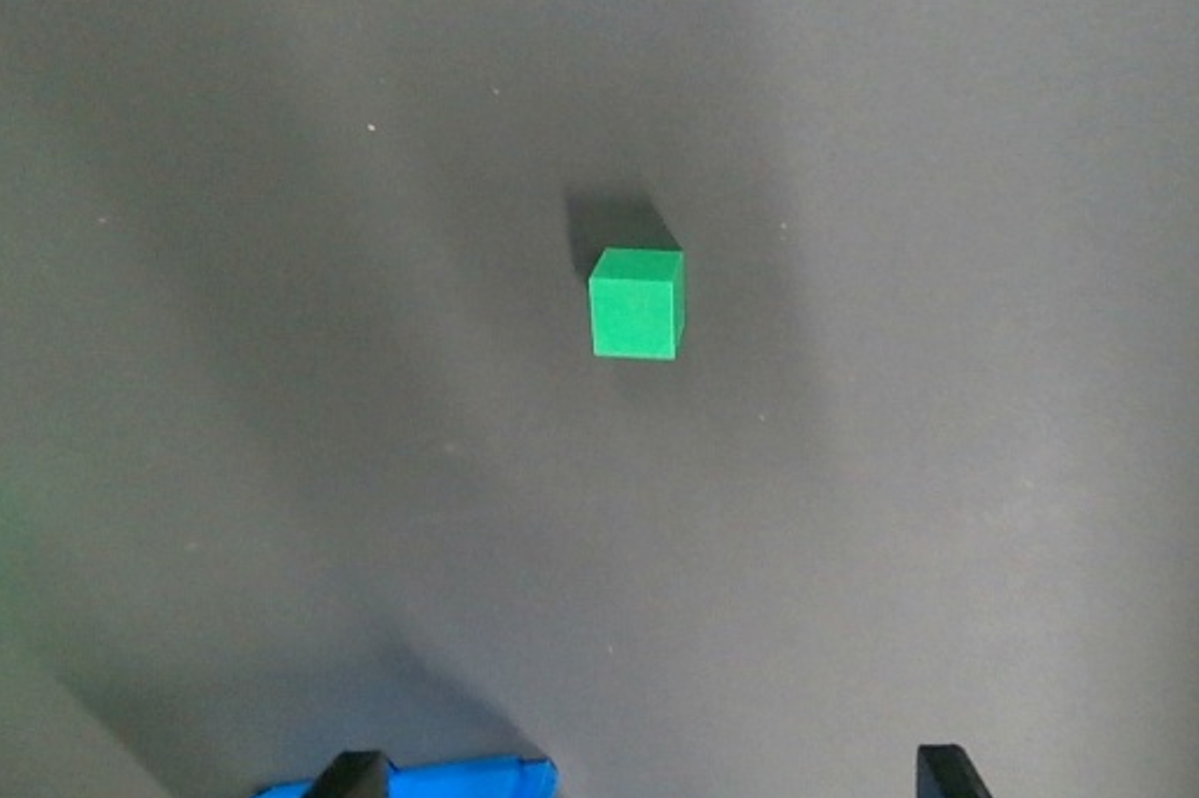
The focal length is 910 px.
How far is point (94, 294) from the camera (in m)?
0.433
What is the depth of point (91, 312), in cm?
43.9
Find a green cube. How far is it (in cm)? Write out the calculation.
Location: (636, 287)
Edge pixels: (636, 250), (636, 357)
Size in the image = 357 − 250 = 107 px
Physical size ≈ 4.7 cm
Depth = focal length × physical size / size in the image = 910 × 4.7 / 107 = 40.0 cm
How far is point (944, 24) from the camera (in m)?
0.337
